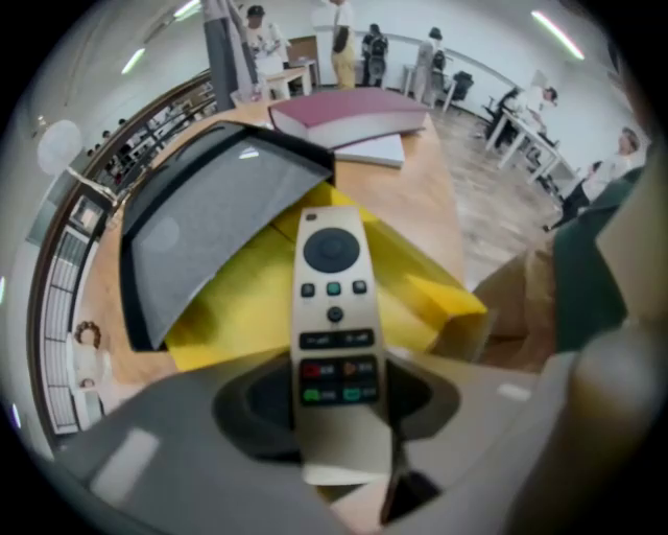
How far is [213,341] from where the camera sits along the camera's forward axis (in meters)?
0.128

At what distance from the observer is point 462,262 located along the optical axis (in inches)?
6.41

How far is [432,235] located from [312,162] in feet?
0.525

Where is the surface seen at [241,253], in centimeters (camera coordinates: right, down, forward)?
(-10.1, -1.5, 15.6)

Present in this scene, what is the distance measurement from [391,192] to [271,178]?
0.509 feet

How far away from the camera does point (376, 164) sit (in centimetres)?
21.7

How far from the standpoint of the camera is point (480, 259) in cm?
97.6

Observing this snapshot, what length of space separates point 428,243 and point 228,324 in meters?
0.238

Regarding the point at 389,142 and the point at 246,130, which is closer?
the point at 246,130

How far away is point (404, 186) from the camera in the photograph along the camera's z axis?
0.202 meters

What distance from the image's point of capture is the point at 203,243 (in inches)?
4.21

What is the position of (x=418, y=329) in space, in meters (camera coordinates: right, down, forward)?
(0.079, 0.059, 0.132)

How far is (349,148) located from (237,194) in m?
0.189

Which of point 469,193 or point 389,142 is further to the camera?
point 469,193

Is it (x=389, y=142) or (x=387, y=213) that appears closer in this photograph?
(x=387, y=213)

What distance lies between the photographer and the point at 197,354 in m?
0.121

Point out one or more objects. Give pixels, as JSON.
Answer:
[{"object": "beige remote control", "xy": [334, 315]}]

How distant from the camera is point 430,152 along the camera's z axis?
237 mm
